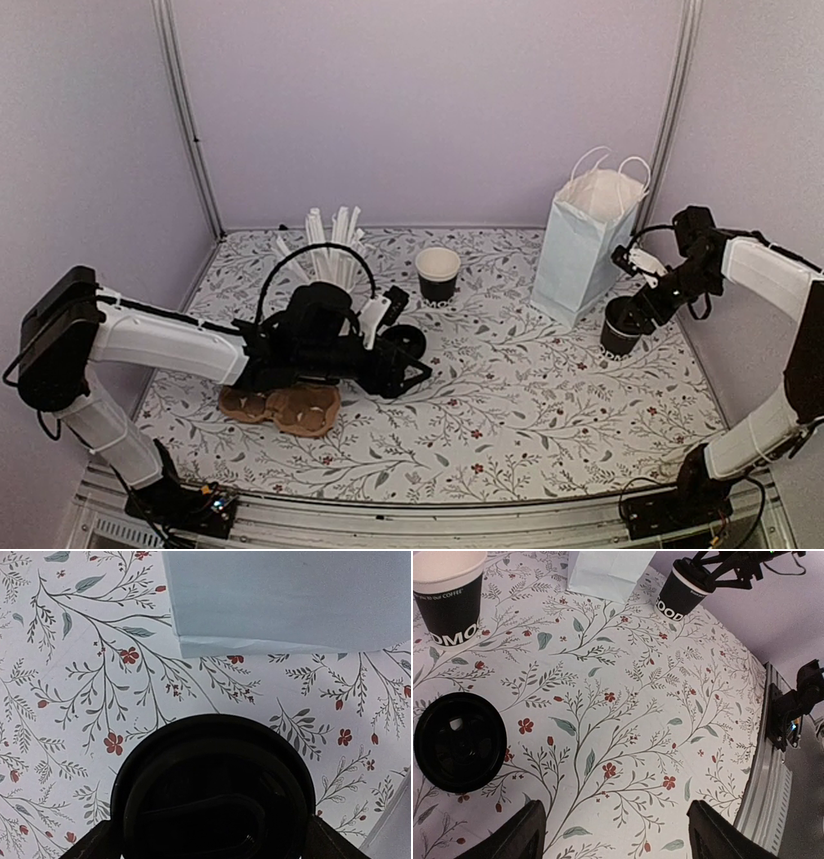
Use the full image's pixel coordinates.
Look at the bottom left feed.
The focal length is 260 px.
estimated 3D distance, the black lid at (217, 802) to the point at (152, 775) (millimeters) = 28
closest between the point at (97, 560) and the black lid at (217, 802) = black lid at (217, 802)
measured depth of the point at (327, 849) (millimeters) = 73
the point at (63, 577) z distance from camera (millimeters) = 211
